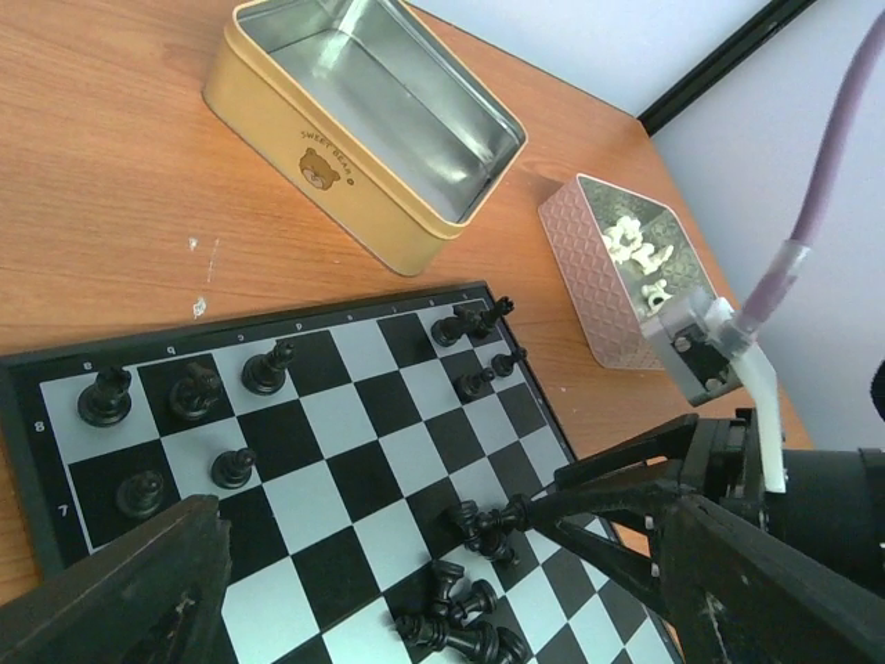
Tell me the gap between the fingertips and the board near (x=367, y=443). Use inches. Digits only.
Answer:
7.0
Relative to my gripper, is the black pawn near (x=105, y=401) on the left or the right?
Answer:
left
Guess how far the black pawn near (x=105, y=401) is from the lens. Use inches. Digits only.
Answer:
7.6
